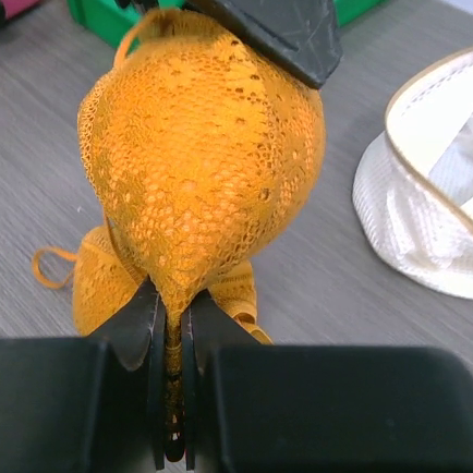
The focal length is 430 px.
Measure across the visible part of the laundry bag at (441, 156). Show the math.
True size ≈ 17.0 cm
Edges: (441, 60), (441, 291)
Size in pixels = 291 - 60 = 231 px
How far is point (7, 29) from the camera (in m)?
0.462
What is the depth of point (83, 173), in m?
0.358
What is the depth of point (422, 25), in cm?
49.8
